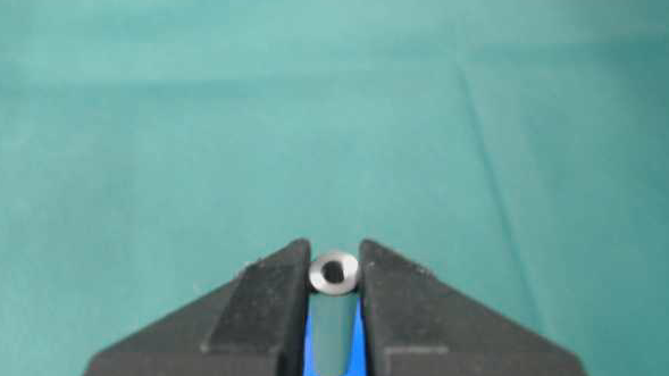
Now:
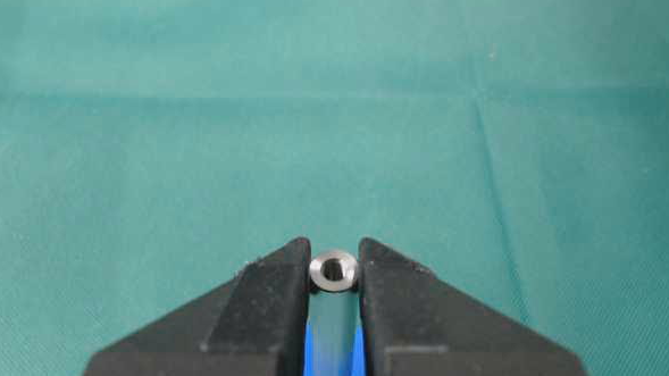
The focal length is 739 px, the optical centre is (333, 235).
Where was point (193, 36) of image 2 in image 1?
[190, 25]
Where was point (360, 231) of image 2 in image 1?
[358, 193]
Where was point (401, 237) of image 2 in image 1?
[396, 197]
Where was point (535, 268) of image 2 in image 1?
[525, 218]
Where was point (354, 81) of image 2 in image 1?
[345, 56]
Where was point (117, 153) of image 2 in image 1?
[126, 137]
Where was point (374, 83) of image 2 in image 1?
[363, 57]
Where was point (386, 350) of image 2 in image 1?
on the gripper
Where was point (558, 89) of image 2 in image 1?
[539, 51]
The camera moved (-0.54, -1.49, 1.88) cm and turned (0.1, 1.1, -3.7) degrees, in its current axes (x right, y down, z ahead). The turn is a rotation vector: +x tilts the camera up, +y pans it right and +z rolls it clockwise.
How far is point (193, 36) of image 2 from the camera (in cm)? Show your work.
Match in image 1: (190, 25)
Lens distortion: small
Corrected for the turn = (190, 25) rotated by (-0.1, -1.1, 3.7) degrees = (189, 16)
Disparity in y = 16 - 36 = -20 px
Pixels from centre = 16 - 235 = -219 px
Depth = (focal length * move down - pixels from centre * move ahead) / disparity = (739 * (-1.49) - (-219) * 1.88) / (-20) = (-1101.11 - (-411.72)) / (-20) = -689.39 / (-20) = 34.5 cm
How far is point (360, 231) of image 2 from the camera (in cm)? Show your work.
Match in image 1: (358, 193)
Lens distortion: small
Corrected for the turn = (358, 193) rotated by (-0.1, -1.1, 3.7) degrees = (346, 196)
Disparity in y = 196 - 231 = -35 px
Pixels from centre = 196 - 235 = -39 px
Depth = (focal length * move down - pixels from centre * move ahead) / disparity = (739 * (-1.49) - (-39) * 1.88) / (-35) = (-1101.11 - (-73.32)) / (-35) = -1027.79 / (-35) = 29.4 cm
